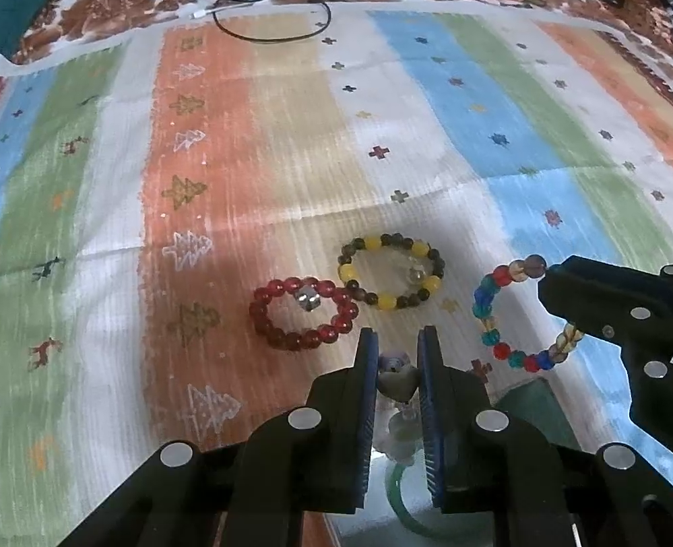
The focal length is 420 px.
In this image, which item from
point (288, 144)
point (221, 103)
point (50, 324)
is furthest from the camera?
point (221, 103)

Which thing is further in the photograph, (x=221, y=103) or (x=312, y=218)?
(x=221, y=103)

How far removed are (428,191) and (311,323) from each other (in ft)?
0.545

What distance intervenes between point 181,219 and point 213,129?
118 millimetres

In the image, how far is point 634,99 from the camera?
0.510 meters

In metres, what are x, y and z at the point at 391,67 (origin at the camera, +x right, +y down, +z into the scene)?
(0.065, -0.262, 0.478)

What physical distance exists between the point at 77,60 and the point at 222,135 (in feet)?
1.130

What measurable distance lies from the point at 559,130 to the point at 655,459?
39.1 centimetres

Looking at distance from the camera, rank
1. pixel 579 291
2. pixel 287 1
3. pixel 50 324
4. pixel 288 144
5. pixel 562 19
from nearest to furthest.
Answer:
pixel 579 291 < pixel 50 324 < pixel 288 144 < pixel 287 1 < pixel 562 19

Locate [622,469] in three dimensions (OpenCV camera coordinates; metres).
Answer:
(0.050, 0.037, 0.055)

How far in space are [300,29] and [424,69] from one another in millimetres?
191

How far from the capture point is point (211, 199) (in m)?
0.352

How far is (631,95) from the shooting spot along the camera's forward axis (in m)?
0.517

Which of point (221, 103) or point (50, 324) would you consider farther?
point (221, 103)

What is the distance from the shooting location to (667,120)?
19.38 inches

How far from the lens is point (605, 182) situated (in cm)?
39.0

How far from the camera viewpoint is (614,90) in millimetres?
516

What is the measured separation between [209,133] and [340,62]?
0.200 m

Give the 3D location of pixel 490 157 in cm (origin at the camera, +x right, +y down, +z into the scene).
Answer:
(15.8, -12.0, 39.6)

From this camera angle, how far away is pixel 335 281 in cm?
31.7

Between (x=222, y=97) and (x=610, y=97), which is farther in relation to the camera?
(x=610, y=97)

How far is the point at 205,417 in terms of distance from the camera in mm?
251

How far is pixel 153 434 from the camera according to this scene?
0.242 metres
